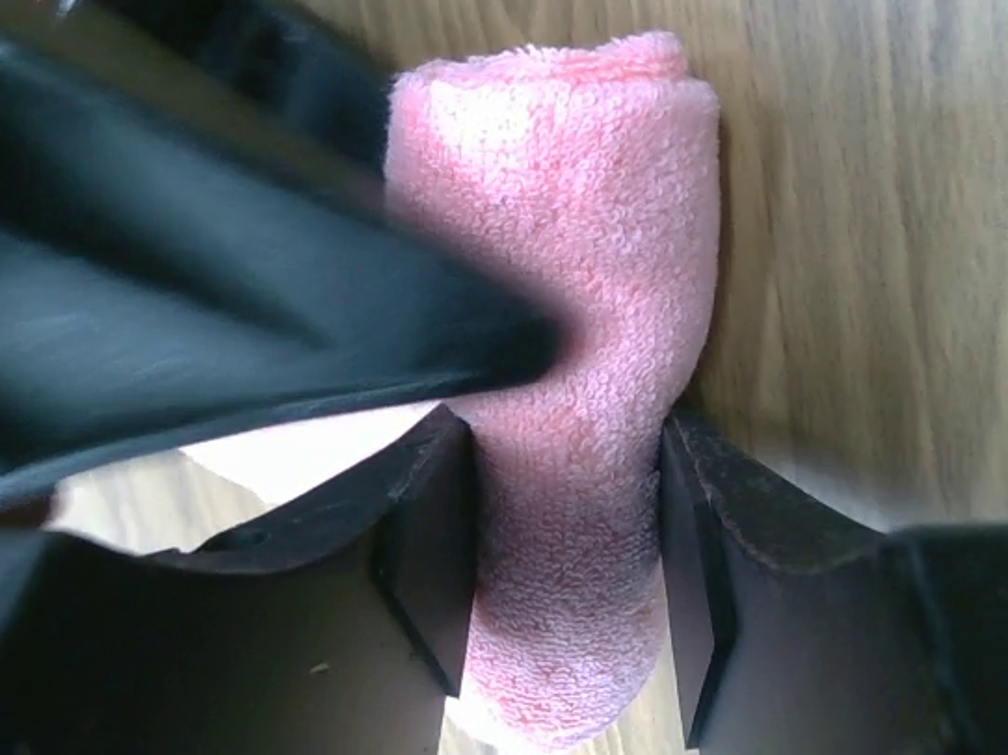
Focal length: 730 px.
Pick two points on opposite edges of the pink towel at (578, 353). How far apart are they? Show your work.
Real size ≈ 12.3 cm
Edge pixels: (541, 48), (621, 709)
Apparent size = sqrt((621 - 541)^2 + (709 - 48)^2) = 666 px
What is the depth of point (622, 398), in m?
0.122
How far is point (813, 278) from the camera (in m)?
0.127
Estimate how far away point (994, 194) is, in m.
0.108
